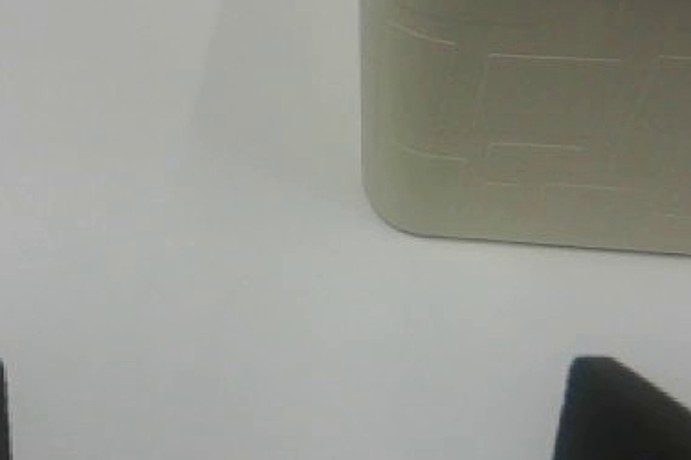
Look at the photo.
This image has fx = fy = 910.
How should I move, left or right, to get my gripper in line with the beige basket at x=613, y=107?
Easy: right.
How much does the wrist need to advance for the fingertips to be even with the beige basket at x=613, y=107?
22.2 centimetres forward.
